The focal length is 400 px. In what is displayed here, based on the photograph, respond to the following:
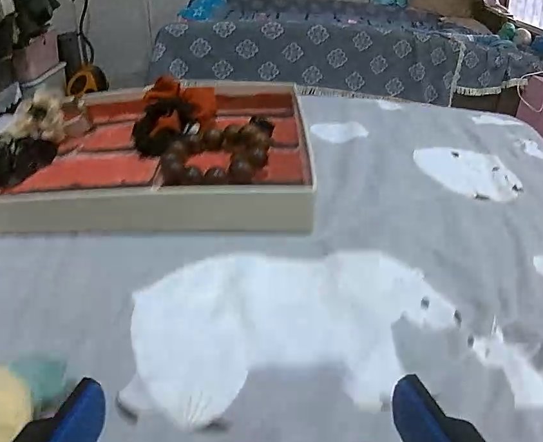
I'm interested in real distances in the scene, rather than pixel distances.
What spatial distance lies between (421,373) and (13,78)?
9.911 feet

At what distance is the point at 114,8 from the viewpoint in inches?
117.42

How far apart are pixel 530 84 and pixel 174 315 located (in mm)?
1941

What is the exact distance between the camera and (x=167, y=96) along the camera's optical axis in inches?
15.36

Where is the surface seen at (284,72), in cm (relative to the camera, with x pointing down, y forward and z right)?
(-60.2, 153.4, 5.7)

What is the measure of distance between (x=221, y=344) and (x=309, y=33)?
150.8 cm

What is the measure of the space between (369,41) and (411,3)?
2218 mm

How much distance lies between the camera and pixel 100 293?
8.56 inches

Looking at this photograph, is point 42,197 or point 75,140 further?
point 75,140

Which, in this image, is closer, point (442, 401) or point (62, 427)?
point (62, 427)

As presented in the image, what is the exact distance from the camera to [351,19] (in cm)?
277.8

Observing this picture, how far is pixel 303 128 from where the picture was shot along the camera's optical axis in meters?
0.338

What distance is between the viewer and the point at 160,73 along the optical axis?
1.476 meters

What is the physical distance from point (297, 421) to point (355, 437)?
0.089 feet

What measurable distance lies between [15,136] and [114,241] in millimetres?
251

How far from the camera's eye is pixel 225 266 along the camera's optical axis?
0.784ft

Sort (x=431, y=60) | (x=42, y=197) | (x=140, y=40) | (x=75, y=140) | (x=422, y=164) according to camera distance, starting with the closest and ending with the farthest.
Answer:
(x=42, y=197) → (x=422, y=164) → (x=75, y=140) → (x=431, y=60) → (x=140, y=40)

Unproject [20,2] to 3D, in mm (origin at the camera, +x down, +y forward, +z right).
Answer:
(-1426, 1841, -1509)

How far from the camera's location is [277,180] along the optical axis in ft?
1.055

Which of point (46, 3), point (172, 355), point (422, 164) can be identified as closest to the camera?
point (172, 355)

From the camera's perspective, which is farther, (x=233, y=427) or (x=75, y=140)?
(x=75, y=140)

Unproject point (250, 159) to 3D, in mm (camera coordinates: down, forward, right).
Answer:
(-49, 313, -16)

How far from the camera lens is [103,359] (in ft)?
0.591
